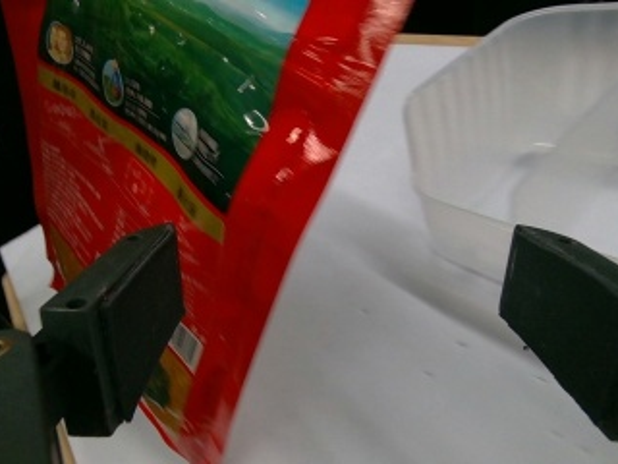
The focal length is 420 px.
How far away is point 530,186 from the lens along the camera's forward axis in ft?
0.622

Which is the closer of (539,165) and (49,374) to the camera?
(49,374)

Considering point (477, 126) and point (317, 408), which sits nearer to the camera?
point (317, 408)

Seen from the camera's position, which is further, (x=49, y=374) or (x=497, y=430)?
(x=497, y=430)

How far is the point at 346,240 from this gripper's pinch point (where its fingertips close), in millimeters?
171

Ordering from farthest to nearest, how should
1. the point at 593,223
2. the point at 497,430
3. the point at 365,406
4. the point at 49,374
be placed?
the point at 593,223, the point at 365,406, the point at 497,430, the point at 49,374

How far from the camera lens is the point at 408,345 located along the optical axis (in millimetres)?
212

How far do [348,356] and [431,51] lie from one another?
40.3 centimetres

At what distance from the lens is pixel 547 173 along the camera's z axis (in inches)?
7.77

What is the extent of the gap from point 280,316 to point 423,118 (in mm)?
137

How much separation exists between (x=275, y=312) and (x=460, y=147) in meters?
0.148

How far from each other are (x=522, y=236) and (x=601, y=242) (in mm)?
170

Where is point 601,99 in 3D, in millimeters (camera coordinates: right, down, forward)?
(150, -68, 216)

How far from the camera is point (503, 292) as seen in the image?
0.101m

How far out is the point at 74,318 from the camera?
0.210 ft

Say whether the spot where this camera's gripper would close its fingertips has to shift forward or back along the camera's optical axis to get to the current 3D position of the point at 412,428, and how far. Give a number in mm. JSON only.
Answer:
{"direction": "forward", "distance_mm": 69}

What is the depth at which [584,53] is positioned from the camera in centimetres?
24.6

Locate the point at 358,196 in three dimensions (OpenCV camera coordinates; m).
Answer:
(0.037, -0.027, 0.317)

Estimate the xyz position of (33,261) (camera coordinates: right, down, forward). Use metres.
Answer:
(-0.250, 0.027, 0.374)

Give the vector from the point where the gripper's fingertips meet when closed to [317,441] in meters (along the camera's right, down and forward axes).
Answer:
(-0.004, 0.086, 0.075)

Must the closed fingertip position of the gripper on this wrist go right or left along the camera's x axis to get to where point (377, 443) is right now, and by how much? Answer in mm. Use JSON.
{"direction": "right", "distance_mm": 22}

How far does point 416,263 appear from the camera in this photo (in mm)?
251

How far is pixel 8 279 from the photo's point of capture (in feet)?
1.205

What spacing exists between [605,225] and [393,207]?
12.3 centimetres

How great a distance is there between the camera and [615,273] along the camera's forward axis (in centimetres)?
7.6

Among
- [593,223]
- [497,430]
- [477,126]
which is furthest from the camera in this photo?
[477,126]

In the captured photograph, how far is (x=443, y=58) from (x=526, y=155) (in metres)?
0.214
